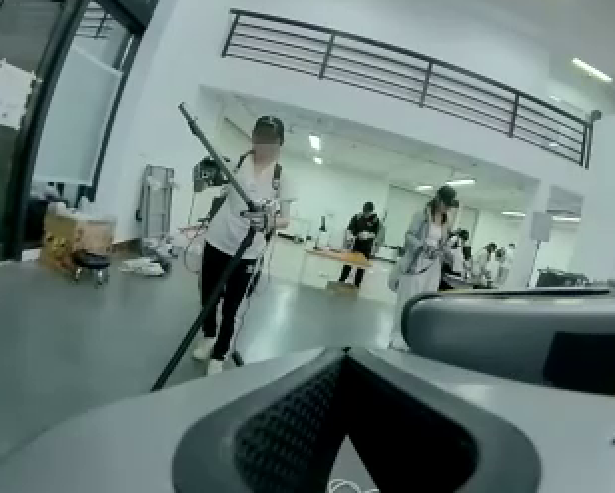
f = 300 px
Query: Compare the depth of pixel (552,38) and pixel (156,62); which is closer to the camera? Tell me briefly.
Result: Pixel (552,38) and pixel (156,62) differ in depth, and the closer of them is pixel (156,62).
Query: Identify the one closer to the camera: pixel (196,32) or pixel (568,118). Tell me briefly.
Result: Of the two, pixel (196,32) and pixel (568,118), the one nearest the camera is pixel (196,32).
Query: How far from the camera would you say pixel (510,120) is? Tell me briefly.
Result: From where the picture was taken, pixel (510,120) is about 12.4 ft away.
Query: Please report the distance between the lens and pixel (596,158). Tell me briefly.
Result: Looking through the camera, pixel (596,158) is about 11.6 ft away.
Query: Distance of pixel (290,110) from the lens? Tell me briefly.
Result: From where the picture was taken, pixel (290,110) is about 13.4 ft away.
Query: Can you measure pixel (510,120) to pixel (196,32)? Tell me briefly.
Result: A straight line from pixel (510,120) to pixel (196,32) would be 15.4 ft long.
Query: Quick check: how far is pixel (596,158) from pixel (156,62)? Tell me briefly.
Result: The direct distance between pixel (596,158) and pixel (156,62) works out to 21.4 ft.
